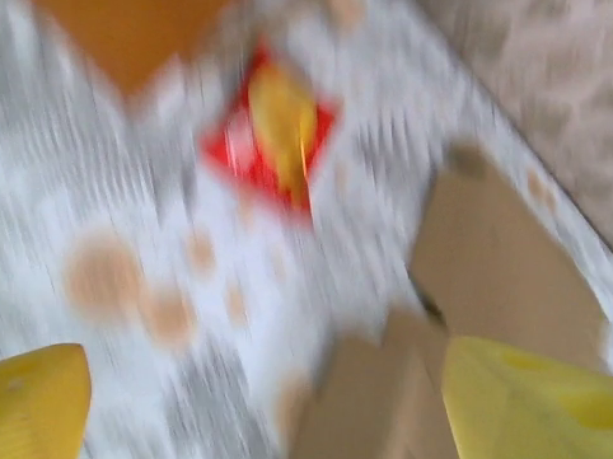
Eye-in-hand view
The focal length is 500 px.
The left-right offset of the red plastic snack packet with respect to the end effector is 0.6 centimeters to the right.
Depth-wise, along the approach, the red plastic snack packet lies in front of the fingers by 22.3 centimeters.
